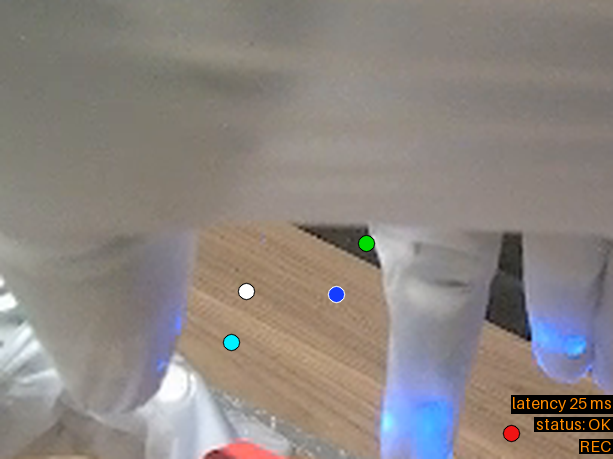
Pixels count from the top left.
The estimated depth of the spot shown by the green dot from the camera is 67.8cm.
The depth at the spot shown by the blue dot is 61.3cm.
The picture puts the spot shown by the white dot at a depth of 58.8cm.
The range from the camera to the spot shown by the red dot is 48.5cm.
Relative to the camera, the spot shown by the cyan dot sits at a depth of 52.0cm.
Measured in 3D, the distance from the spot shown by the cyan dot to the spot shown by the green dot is 20.5cm.
